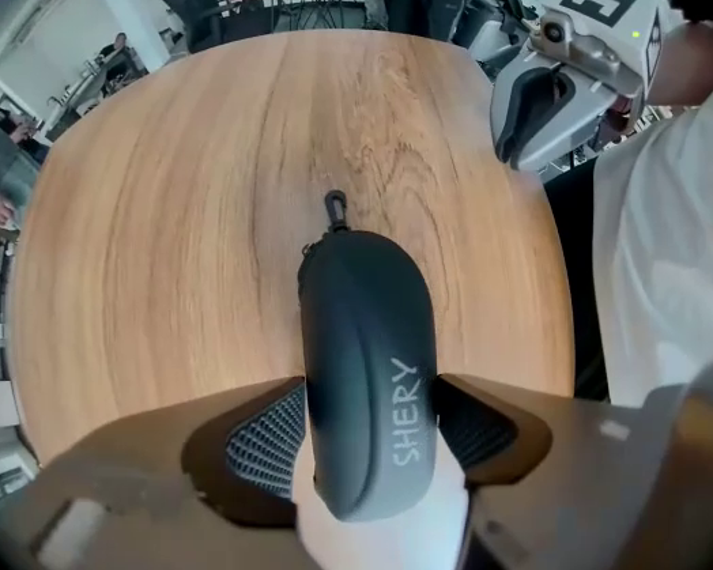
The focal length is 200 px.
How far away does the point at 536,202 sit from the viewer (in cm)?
16.9

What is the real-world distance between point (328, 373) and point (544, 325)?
20.6 centimetres

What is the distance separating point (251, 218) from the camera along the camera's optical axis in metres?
0.143

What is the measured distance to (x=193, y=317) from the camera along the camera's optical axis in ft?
0.430

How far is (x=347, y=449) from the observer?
71mm

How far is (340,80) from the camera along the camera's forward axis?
167 millimetres

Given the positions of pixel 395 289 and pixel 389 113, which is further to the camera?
pixel 389 113

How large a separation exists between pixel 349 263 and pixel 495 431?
3.25 inches

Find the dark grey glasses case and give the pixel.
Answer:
[368, 357]

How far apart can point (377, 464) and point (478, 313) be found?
0.130m

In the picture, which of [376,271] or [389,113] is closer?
[376,271]

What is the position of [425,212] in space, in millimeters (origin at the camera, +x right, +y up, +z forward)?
(55, 58, 154)

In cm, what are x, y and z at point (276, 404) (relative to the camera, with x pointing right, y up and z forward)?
(-2.8, -4.2, 6.5)

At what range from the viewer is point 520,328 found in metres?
0.152

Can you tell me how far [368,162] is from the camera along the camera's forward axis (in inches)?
6.13

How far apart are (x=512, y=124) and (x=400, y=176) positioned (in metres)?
0.099

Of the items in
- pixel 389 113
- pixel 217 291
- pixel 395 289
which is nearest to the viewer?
pixel 395 289

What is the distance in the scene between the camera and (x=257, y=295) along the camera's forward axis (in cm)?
13.7
